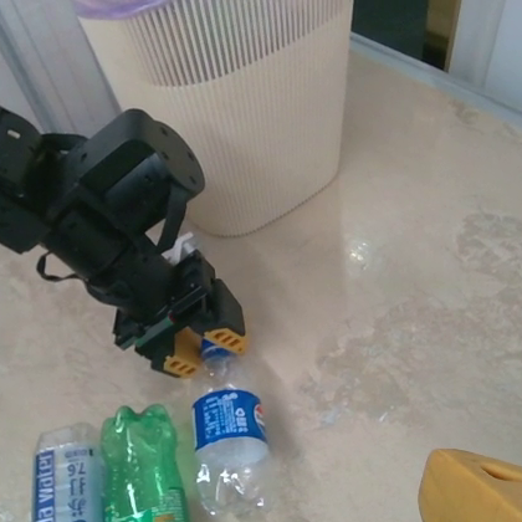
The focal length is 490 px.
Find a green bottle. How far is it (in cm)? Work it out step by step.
Pixel: (146, 500)
Endpoints: (104, 504), (184, 498)
Apparent size = sqrt((184 - 104)^2 + (504 - 498)^2) = 80 px
Actual size: about 5.9 cm
Depth = focal length * actual size / apparent size = 490 * 5.9 / 80 = 36.1 cm
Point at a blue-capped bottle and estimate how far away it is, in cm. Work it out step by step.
Pixel: (231, 450)
Endpoints: (193, 430), (264, 426)
Apparent size = sqrt((264 - 193)^2 + (430 - 426)^2) = 71 px
Actual size: about 5.6 cm
Depth = focal length * actual size / apparent size = 490 * 5.6 / 71 = 38.6 cm
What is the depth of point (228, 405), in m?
0.382
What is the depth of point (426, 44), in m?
0.753
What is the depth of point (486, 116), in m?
0.593
